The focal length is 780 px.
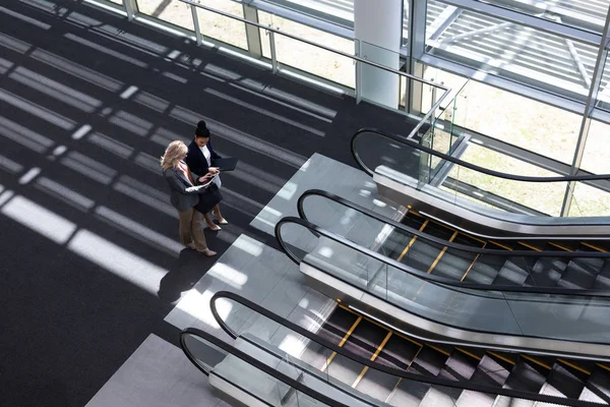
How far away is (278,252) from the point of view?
29.8 feet

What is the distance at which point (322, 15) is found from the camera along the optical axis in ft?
37.0

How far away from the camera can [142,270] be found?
895 cm

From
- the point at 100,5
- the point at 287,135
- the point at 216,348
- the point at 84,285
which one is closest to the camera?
the point at 216,348

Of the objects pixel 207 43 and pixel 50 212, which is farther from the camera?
pixel 207 43

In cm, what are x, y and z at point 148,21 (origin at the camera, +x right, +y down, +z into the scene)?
(-252, -292, 1253)

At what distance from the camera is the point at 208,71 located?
37.8 ft

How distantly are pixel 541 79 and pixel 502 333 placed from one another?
3864 mm

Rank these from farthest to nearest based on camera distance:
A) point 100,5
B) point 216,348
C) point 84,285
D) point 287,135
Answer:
point 100,5
point 287,135
point 84,285
point 216,348

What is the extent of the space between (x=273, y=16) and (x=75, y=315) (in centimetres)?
508

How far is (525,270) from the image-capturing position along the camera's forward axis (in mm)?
7812

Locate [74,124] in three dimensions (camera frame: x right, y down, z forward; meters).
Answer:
(-3.20, -1.10, 10.82)

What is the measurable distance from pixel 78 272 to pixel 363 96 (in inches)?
178

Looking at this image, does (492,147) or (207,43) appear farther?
(207,43)

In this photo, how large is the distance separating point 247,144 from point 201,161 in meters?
2.09

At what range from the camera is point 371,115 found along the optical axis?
10.7 meters

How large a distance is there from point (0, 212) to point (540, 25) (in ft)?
23.0

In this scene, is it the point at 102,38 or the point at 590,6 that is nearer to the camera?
the point at 590,6

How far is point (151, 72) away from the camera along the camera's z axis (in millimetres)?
11578

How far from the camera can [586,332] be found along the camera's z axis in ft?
22.6

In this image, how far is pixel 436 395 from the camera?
750cm

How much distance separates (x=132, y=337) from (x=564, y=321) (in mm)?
4406

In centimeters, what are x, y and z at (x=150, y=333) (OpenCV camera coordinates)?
(-165, 139, 835)
